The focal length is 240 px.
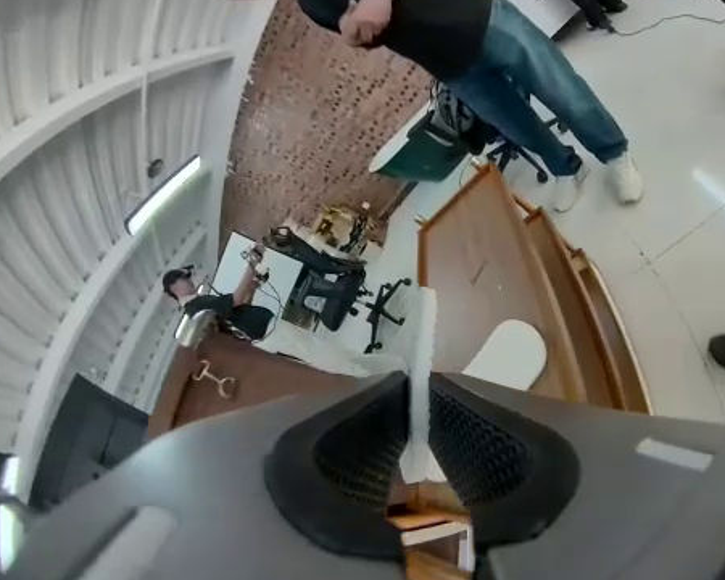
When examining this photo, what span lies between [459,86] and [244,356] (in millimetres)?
991

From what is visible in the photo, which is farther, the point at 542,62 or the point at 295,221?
the point at 295,221

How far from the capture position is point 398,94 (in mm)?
2121

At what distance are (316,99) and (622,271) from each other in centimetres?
319.3

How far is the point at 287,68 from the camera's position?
6.977 ft

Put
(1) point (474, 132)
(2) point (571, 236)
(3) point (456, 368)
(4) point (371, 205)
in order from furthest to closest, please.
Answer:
(4) point (371, 205), (1) point (474, 132), (2) point (571, 236), (3) point (456, 368)

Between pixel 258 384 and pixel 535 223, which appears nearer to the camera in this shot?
pixel 258 384

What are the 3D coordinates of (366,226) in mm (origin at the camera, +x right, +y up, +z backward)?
(40, 883, -3331)

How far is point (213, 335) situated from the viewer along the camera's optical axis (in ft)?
1.349

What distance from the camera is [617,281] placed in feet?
1.925

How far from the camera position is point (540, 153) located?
78.3cm

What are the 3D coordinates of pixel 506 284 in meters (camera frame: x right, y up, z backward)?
(0.228, 0.005, -0.344)

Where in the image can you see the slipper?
[421,366]

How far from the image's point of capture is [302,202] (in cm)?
364.5

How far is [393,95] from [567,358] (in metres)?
2.921

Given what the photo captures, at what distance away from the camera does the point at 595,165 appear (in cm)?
72.7

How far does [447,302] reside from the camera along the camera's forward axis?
1.573 feet

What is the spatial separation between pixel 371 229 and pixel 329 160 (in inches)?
43.09
